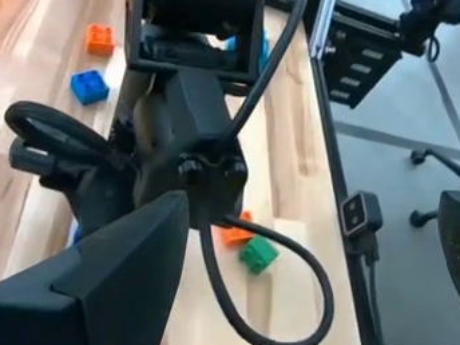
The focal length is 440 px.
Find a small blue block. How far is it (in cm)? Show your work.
Position in the image: (90, 87)
Opposite edges: (84, 71), (93, 102)
Size in pixels = √((93 - 84)² + (102 - 71)²) = 32 px
Actual size ≈ 3.8 cm
Depth = focal length × actual size / size in pixels = 440 × 3.8 / 32 = 52.2 cm
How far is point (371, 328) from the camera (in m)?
0.491
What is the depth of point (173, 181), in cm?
23.1
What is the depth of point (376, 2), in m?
2.844
